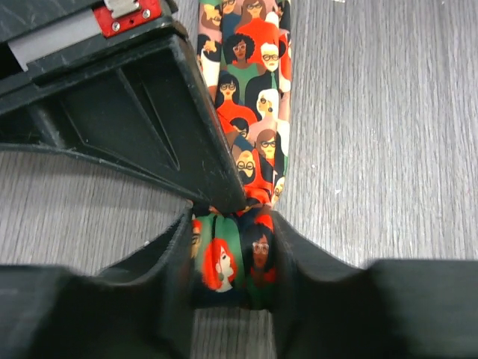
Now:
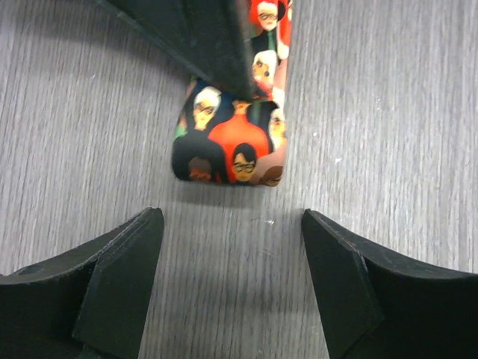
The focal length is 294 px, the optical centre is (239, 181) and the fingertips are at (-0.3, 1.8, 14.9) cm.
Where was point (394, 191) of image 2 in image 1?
[396, 221]
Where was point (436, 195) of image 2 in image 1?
[439, 225]
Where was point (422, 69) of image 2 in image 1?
[413, 103]
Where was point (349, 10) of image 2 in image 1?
[341, 50]
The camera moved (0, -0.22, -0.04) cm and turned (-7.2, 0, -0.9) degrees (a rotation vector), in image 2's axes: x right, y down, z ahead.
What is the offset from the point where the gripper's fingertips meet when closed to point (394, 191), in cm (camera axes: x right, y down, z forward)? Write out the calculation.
Same point in image 1: (396, 221)
Lens distortion: small
With the camera's turn undone = (396, 221) rotated by (7.2, 0, 0.9) degrees = (394, 186)
Disparity in y = 186 - 191 = -5 px, too small to triangulate
Depth by eye ≈ 15.5 cm
Right of the camera = (x - centre x) * depth / focal length = (394 - 239) * 15.5 / 294 = 8.2 cm
Down from the camera = (y - centre y) * depth / focal length = (191 - 181) * 15.5 / 294 = 0.5 cm
Offset = (right, down, depth) - fingertips = (8.2, 0.5, 15.5) - (-0.3, 1.8, 14.9) = (8.5, -1.3, 0.6) cm
Between the fingers? no
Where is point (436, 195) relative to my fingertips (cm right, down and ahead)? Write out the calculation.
Same point in image 1: (439, 225)
Lens distortion: small
With the camera's turn undone = (439, 225) rotated by (7.2, 0, 0.9) degrees = (436, 191)
Disparity in y = 191 - 195 = -4 px, too small to triangulate
Depth by eye ≈ 15.5 cm
Right of the camera = (x - centre x) * depth / focal length = (436 - 239) * 15.5 / 294 = 10.4 cm
Down from the camera = (y - centre y) * depth / focal length = (195 - 181) * 15.5 / 294 = 0.7 cm
Offset = (right, down, depth) - fingertips = (10.4, 0.7, 15.5) - (-0.3, 1.8, 14.9) = (10.7, -1.1, 0.6) cm
Between the fingers? no
